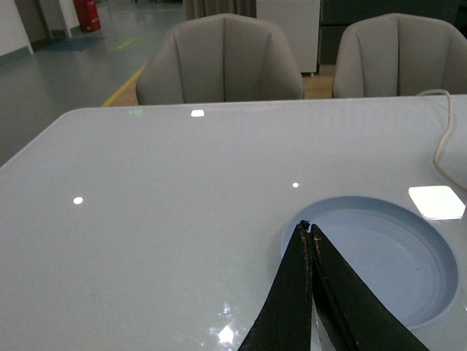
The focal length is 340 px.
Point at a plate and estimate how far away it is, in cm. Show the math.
Location: (395, 258)
Endpoints: (306, 208), (454, 297)
Apparent size = sqrt((454 - 306)^2 + (297 - 208)^2) = 173 px
True size: about 20.0 cm
Distance from the camera = focal length * true size / apparent size = 340 * 20.0 / 173 = 39.3 cm
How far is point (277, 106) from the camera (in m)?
0.840
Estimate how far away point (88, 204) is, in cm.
51.8
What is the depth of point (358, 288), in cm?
7.2
